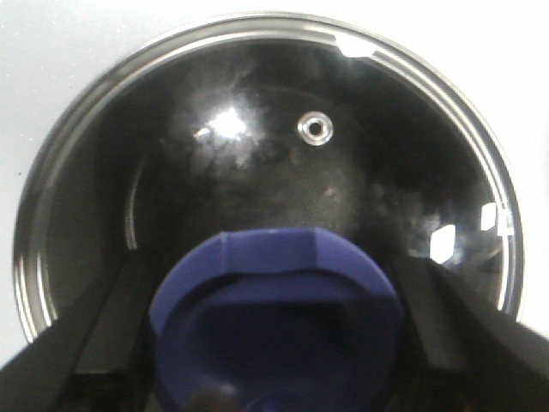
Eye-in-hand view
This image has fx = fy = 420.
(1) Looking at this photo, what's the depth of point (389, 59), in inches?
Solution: 5.4in
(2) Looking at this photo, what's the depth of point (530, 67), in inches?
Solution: 9.1in
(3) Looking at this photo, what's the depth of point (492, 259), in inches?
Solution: 6.0in
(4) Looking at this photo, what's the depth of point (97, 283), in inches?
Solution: 3.7in
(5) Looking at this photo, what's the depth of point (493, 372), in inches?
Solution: 2.9in
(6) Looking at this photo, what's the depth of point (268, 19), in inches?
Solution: 5.4in
